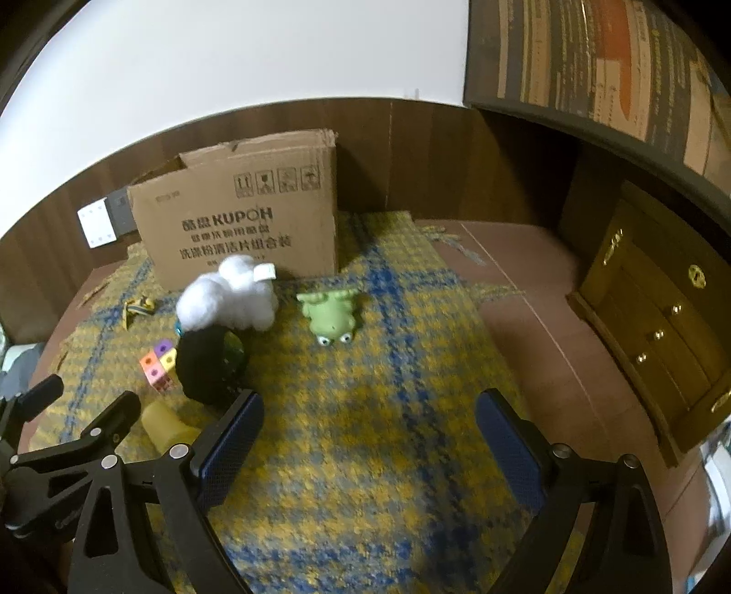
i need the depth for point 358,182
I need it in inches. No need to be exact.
It's about 16 inches away.

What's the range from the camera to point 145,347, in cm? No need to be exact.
That's 23 centimetres.

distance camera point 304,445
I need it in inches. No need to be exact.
The depth is 7 inches.

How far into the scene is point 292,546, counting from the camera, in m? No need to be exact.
0.12 metres from the camera.

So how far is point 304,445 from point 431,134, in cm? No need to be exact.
About 44 centimetres apart.

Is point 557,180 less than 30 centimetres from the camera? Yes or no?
No

